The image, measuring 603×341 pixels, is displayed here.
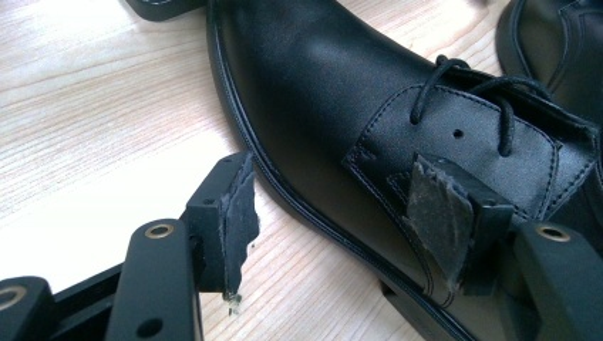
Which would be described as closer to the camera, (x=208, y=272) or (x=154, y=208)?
(x=208, y=272)

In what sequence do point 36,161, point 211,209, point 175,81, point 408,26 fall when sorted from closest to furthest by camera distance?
point 211,209, point 36,161, point 175,81, point 408,26

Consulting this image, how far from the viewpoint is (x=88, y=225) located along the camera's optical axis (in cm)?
14.5

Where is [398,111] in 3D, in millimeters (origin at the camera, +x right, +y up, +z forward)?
(41, 25, 129)

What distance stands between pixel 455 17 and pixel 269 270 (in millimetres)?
289

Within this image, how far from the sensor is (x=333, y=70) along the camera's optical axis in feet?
0.472

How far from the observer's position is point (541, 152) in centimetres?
11.2

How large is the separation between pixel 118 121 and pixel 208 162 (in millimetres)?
52

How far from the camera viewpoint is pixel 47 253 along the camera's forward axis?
0.448 ft

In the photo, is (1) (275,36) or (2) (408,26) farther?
(2) (408,26)

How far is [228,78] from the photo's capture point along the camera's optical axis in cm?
17.1

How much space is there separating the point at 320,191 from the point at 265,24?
0.092 m

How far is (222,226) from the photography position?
76mm

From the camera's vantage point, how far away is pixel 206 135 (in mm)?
178

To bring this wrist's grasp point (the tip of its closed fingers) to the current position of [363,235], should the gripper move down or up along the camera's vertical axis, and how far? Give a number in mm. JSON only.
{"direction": "down", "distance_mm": 29}

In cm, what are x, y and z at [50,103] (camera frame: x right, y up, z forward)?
(-12.9, 3.5, 15.7)

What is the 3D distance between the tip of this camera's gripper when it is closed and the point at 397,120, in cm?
4.1

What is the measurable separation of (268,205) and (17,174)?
0.391ft

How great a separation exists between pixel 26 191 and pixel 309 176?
132 millimetres

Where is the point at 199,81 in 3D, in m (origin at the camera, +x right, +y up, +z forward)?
(-0.062, 0.054, 0.187)

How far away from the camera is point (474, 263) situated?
0.074m

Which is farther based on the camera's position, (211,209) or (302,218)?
(302,218)

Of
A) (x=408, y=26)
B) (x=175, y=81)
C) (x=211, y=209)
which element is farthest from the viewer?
(x=408, y=26)

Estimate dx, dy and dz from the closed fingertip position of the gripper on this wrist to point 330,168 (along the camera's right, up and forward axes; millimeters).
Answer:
(3, 3, 29)

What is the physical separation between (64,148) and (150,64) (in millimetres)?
65

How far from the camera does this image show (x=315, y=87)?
144 millimetres

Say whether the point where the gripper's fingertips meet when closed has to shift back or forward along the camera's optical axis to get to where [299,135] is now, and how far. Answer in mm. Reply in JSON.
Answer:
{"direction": "forward", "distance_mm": 37}
